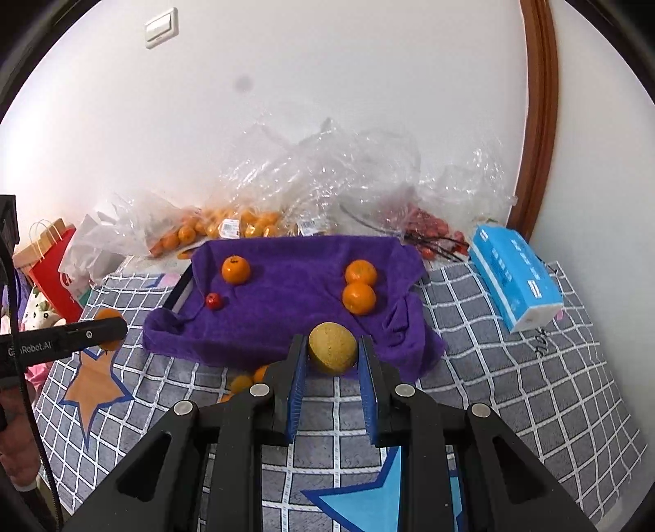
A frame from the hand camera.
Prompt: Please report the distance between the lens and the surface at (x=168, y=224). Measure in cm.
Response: 41.4 centimetres.

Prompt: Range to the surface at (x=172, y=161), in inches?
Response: 17.6 inches.

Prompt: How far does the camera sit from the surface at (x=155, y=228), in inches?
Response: 15.2 inches.

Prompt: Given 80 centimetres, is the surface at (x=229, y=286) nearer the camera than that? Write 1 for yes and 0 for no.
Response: 1

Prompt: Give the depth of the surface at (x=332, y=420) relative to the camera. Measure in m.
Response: 0.214 metres.

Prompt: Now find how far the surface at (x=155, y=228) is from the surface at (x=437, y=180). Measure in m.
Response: 0.547 metres.

